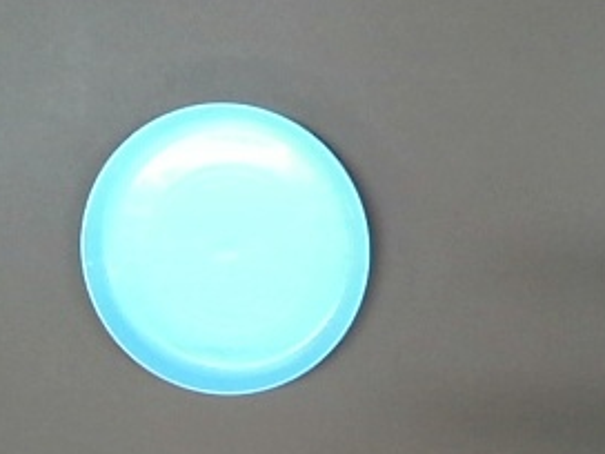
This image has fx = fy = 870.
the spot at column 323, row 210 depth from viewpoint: 56.1 cm.
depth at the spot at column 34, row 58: 58.2 cm.
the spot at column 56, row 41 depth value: 58.0 cm.
